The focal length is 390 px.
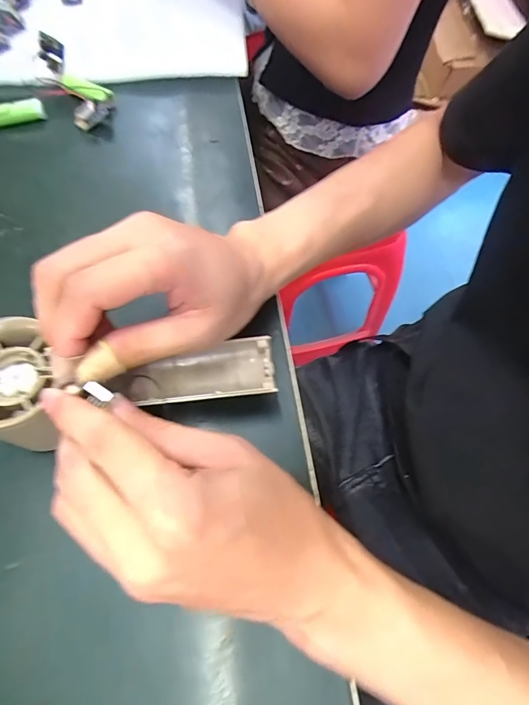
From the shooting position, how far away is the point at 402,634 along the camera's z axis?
16.0 cm

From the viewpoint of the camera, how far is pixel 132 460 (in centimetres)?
13.9

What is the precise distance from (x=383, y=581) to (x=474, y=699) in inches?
2.26

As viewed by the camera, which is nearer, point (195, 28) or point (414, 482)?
point (414, 482)

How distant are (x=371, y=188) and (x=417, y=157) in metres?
0.058

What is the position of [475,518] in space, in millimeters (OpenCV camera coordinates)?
(172, 135, 314)

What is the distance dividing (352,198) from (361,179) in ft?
0.083

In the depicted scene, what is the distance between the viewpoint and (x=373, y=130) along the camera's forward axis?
52.0cm

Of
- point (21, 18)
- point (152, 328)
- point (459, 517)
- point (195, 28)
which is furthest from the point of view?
point (195, 28)

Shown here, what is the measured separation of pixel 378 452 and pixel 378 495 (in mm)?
45

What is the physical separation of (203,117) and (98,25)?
0.251 meters

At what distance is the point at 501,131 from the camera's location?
288mm

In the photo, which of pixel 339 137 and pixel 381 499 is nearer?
pixel 381 499

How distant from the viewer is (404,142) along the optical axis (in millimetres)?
319

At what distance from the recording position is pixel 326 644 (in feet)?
0.523

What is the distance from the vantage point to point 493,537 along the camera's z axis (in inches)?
11.90

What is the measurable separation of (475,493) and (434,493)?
0.105 ft

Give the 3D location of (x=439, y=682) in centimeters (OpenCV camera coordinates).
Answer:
(7.2, 13.5, 15.8)

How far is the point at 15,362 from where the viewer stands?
0.196 meters

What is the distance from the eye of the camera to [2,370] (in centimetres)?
19.2

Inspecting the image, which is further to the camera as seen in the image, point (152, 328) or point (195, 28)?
point (195, 28)

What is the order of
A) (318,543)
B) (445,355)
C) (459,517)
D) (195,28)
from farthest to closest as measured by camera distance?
1. (195,28)
2. (445,355)
3. (459,517)
4. (318,543)

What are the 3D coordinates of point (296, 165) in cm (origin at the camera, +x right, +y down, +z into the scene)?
(4.7, -27.6, 57.0)
